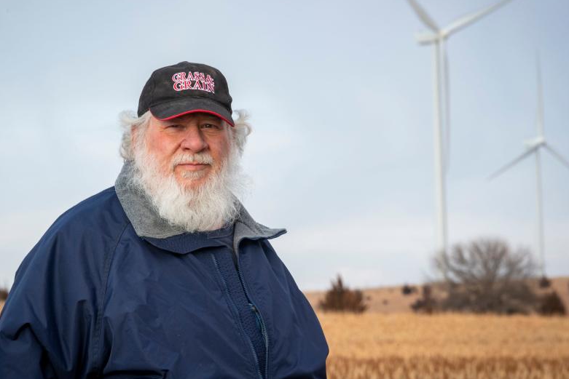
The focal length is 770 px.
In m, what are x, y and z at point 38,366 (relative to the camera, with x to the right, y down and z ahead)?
(-1.16, 0.84, 3.62)

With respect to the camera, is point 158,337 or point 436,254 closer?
point 158,337

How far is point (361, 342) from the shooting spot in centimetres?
2134

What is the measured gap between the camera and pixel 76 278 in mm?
3737

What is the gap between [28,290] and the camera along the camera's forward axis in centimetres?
371

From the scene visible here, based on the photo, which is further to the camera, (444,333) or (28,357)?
(444,333)

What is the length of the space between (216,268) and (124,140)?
1.18 m

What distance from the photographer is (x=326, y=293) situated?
36.3 meters

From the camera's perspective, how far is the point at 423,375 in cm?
1185

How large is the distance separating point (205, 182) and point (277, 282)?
2.32ft

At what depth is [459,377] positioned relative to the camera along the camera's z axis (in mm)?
12048

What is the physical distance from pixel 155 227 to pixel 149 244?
97 mm

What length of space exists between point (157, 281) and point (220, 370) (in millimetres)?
536

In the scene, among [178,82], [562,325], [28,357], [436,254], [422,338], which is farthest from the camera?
[436,254]

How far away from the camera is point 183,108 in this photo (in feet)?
13.5

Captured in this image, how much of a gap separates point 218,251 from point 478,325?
25.1 metres

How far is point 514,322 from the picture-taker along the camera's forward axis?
29978mm

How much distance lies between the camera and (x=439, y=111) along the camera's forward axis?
35586mm

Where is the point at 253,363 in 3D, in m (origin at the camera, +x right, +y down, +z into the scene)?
(-0.16, 0.87, 3.86)

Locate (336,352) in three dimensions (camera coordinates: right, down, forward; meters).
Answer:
(1.20, 3.80, 18.00)

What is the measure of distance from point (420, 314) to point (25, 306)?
31.6 metres

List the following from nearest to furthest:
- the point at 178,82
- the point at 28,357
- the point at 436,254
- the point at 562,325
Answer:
1. the point at 28,357
2. the point at 178,82
3. the point at 562,325
4. the point at 436,254

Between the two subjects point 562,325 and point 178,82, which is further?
point 562,325
